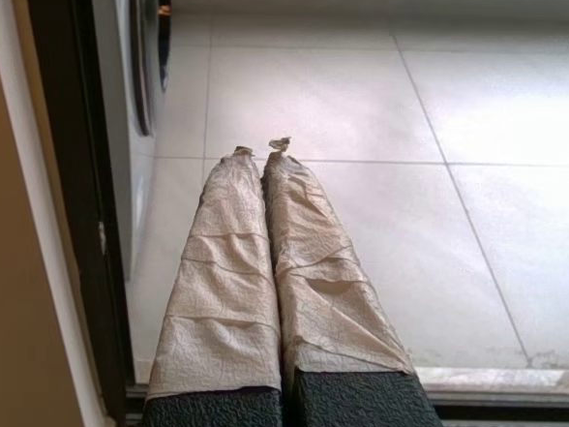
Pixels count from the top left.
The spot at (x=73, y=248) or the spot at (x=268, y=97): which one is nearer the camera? spot at (x=73, y=248)
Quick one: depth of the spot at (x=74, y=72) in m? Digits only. 0.55
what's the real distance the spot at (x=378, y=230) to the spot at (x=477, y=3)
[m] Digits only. 1.20
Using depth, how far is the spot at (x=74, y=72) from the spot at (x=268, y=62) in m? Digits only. 1.43
